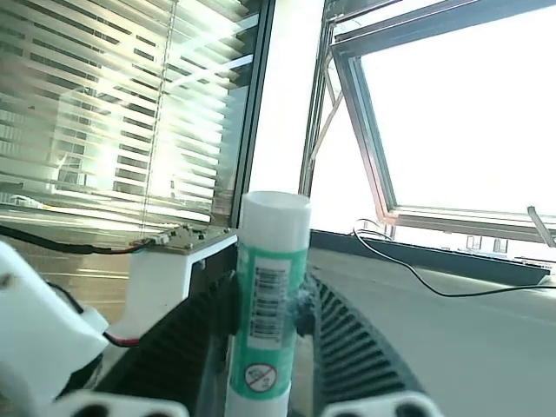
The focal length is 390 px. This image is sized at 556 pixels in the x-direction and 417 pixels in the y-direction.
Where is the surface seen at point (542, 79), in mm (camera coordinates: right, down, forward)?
(453, -230, 697)

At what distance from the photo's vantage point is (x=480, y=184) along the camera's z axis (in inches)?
34.11

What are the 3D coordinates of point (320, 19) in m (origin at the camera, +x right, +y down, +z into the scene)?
(0.072, -0.418, 0.867)

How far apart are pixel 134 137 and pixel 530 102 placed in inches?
28.23

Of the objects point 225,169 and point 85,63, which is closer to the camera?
point 85,63

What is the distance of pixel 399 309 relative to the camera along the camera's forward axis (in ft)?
1.654

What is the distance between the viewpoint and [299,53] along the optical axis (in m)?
0.836

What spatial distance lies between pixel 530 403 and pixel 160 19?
75.5 centimetres

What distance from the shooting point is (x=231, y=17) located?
2.500 ft

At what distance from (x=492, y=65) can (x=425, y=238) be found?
0.424 meters

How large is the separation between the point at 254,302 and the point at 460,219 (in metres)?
0.895

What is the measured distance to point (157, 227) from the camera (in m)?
0.703

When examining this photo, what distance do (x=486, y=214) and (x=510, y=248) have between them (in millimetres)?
91

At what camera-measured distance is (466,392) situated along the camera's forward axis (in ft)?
1.437

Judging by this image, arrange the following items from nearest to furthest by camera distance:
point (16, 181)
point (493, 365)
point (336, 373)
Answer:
point (336, 373) < point (493, 365) < point (16, 181)

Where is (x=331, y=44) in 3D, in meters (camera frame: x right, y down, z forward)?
(0.099, -0.371, 0.888)

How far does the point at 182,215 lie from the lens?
73.2cm

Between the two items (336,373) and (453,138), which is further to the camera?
(453,138)

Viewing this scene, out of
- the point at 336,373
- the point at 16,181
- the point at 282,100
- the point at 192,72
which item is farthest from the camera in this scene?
the point at 282,100

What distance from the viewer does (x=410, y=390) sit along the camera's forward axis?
0.267 feet

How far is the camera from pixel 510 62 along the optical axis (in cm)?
72.0

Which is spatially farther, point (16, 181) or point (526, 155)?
point (526, 155)

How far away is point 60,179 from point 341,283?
0.456 m
